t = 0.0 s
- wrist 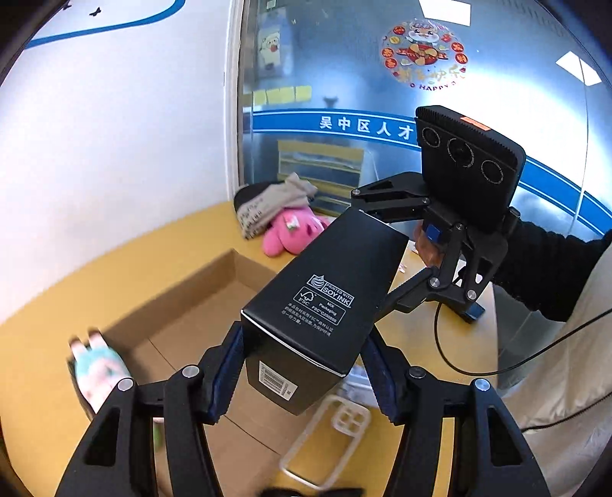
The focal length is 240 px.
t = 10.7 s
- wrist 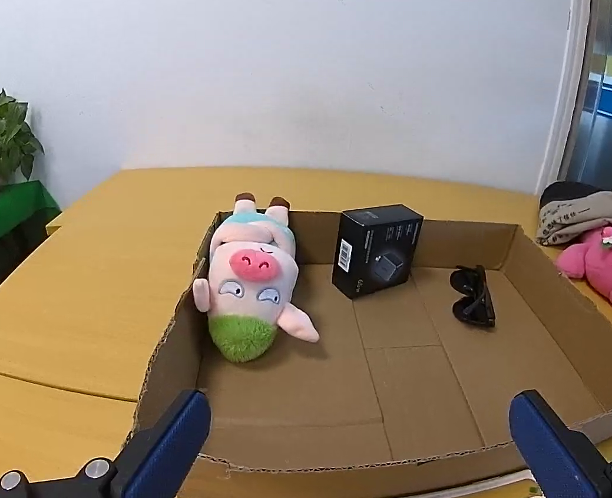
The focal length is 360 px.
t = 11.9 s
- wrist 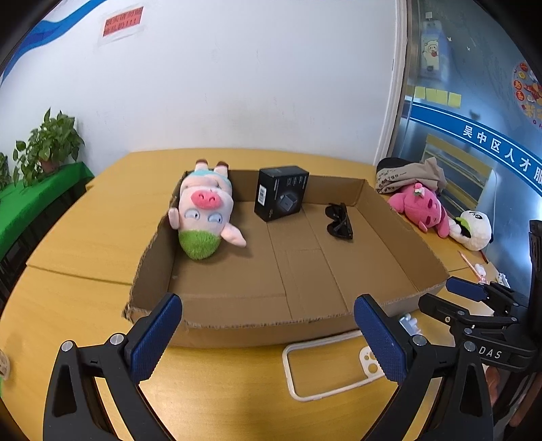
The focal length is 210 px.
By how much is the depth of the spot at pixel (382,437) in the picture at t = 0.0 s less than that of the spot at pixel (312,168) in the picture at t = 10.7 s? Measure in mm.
736 mm
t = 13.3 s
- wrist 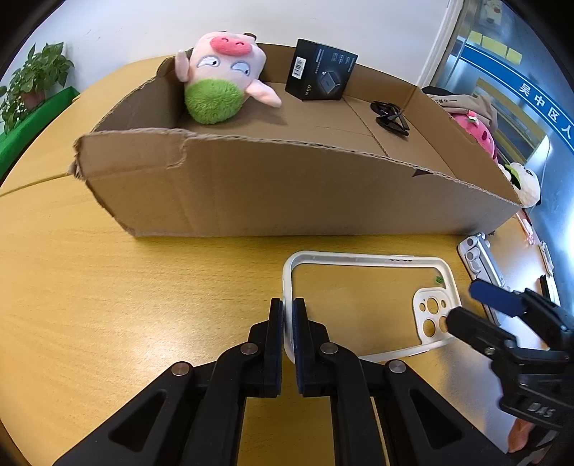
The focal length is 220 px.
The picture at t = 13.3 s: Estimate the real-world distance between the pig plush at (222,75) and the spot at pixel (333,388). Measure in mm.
Approx. 254 mm
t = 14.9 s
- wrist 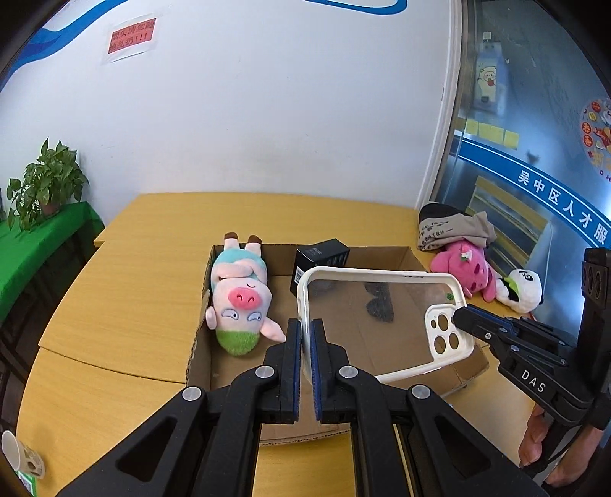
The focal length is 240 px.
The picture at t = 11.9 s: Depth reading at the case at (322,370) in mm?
Approx. 202 mm
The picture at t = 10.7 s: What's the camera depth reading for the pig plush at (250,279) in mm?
Approx. 320 mm
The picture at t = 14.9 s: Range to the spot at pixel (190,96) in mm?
Approx. 648 mm
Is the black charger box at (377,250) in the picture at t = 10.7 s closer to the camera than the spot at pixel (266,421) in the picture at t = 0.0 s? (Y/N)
N
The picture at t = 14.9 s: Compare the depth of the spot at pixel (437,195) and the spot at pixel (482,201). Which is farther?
The spot at pixel (437,195)
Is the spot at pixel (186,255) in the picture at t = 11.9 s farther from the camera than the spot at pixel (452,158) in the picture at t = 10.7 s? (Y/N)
N
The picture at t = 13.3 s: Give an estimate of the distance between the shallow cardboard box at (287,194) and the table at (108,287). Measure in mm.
Approx. 134 mm
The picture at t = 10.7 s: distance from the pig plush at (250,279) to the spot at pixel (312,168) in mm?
Approx. 729 mm
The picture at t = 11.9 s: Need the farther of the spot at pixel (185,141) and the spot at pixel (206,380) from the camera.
The spot at pixel (185,141)
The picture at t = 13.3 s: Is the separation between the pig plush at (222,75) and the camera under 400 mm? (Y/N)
Y
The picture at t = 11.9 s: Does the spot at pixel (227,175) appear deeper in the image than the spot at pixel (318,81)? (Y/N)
N
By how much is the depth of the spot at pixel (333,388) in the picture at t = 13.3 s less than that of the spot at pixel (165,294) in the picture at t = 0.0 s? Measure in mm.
333 mm
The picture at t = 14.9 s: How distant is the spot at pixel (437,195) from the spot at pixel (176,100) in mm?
Approx. 1274 mm
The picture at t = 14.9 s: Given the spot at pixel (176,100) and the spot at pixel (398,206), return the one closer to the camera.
The spot at pixel (176,100)
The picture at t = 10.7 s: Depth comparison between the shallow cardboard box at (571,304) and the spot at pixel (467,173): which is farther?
The spot at pixel (467,173)
